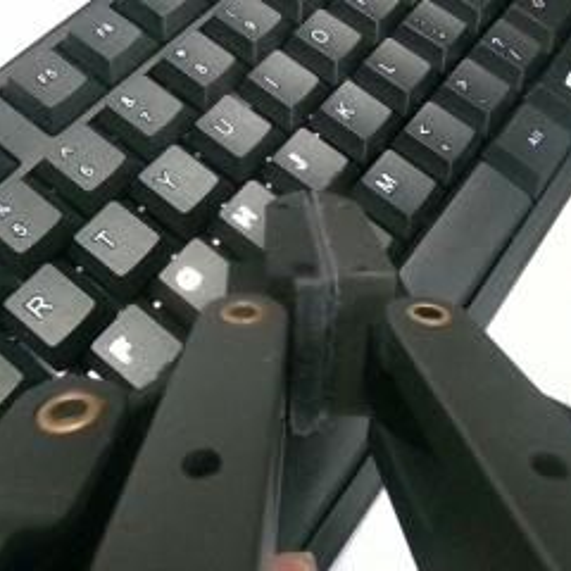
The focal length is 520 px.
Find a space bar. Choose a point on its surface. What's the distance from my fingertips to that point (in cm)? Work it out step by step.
Where the fingertips would meet: at (294, 263), depth ≈ 10.8 cm
Space bar: at (450, 260), depth ≈ 11.5 cm
Forward = object depth - fingertip depth = 11.5 - 10.8 = 0.7 cm
Right of the fingertips ≈ 3.5 cm
Down from the fingertips ≈ -0.1 cm
Straight-line distance = sqrt(forward^2 + right^2 + down^2) = sqrt(0.7^2 + 3.5^2 + (-0.1)^2) = 3.6 cm
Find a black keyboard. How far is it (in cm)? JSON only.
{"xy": [17, 255], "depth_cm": 10.4}
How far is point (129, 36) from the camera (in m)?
0.126
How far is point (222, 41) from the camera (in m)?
0.131
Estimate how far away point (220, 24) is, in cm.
12.9
